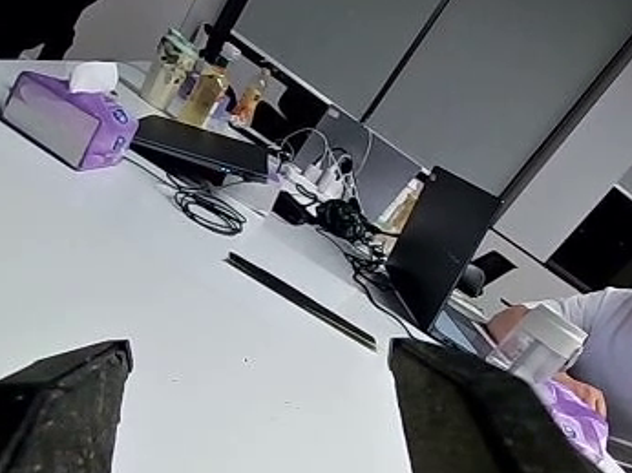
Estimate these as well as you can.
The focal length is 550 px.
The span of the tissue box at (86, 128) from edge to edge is 6 centimetres.
